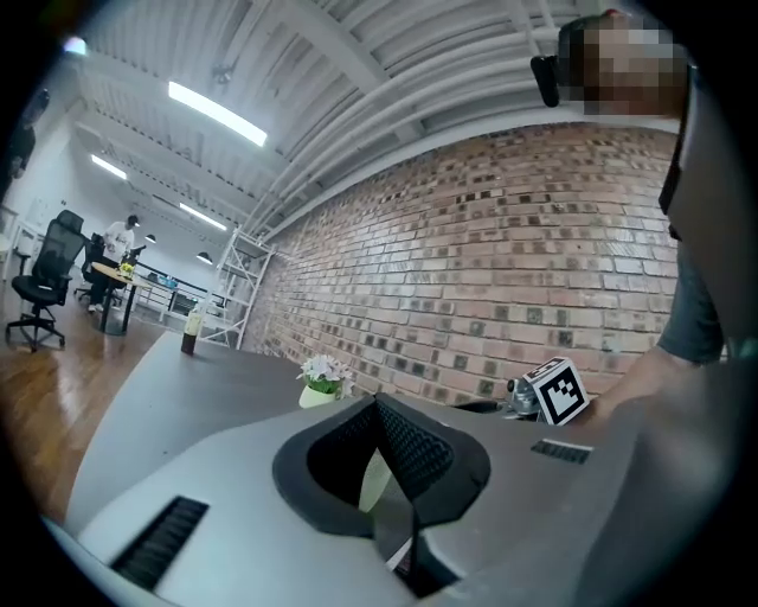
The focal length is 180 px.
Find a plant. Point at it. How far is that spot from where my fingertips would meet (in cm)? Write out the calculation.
Where the fingertips would meet: at (390, 383), depth ≈ 11.0 cm
Plant: at (327, 376), depth ≈ 56.9 cm
Ahead = object depth - fingertip depth = 56.9 - 11.0 = 45.9 cm
Right of the fingertips ≈ -18.2 cm
Down from the fingertips ≈ 20.2 cm
Distance = √(ahead² + right² + down²) = √(45.9² + (-18.2)² + 20.2²) = 53.3 cm
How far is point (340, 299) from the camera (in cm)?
104.7
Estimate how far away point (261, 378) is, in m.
0.665
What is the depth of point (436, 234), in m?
0.780
